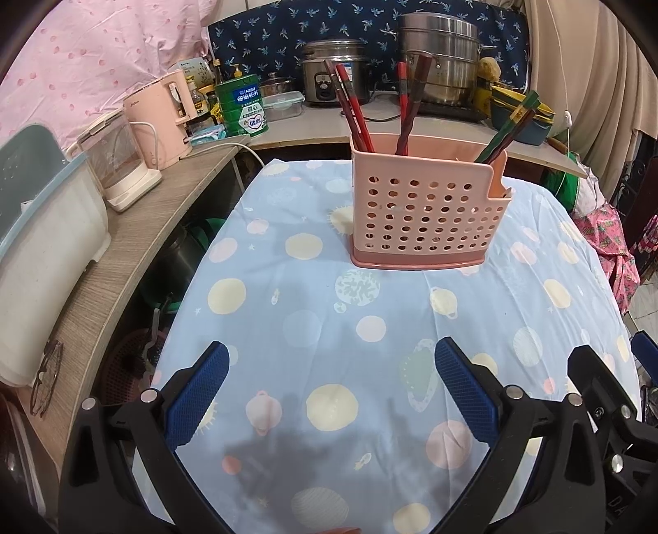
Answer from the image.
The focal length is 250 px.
1. Of the wooden shelf located at (136, 247) and the blue spotted tablecloth located at (313, 329), which lies nearer to the camera? Answer in a sentence.
It looks like the blue spotted tablecloth is nearer.
2. How far does pixel (328, 420) lie from the point of view of this shot? Tell me briefly.
19.5 cm or so.
3. What's the camera's distance to the pink kettle located at (165, 119)? Tell me briefly.
Roughly 45.4 cm from the viewpoint.
